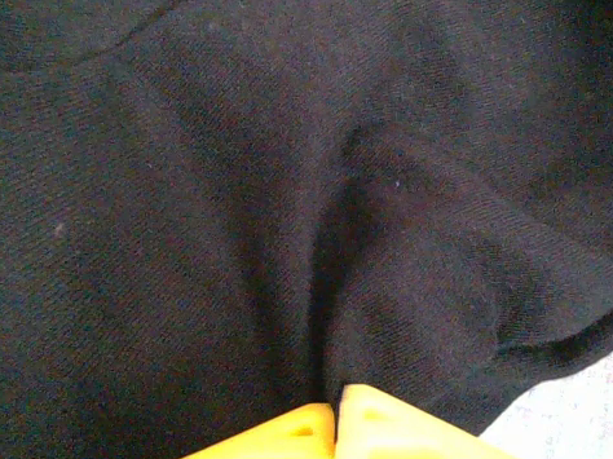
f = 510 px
Find the depth of the spot at (91, 78).
Approximately 3.8 inches.
Which one's further back, the spot at (592, 149) or the spot at (78, 238)?
The spot at (592, 149).
What depth does the camera see the spot at (466, 189) at?
Approximately 4.5 inches.
At what distance from the camera does the spot at (526, 237) appear?
Approximately 4.4 inches.
The spot at (358, 142): more than 10 inches from the lens or not? Yes or no?
No.
The spot at (52, 1) — depth?
Approximately 3.7 inches.
